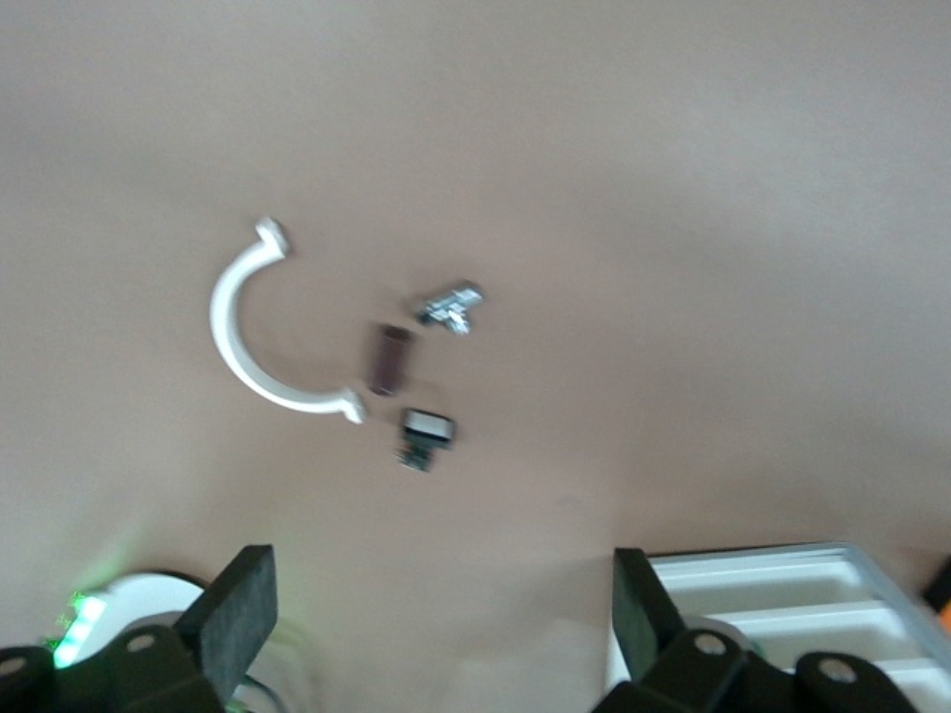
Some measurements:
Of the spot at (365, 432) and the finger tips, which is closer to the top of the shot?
The spot at (365, 432)

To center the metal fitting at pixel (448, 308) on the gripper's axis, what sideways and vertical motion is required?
Left: 1.9 cm, up: 8.0 cm

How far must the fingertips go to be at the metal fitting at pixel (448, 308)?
About 36.8 cm

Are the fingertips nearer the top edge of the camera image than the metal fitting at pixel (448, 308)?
No

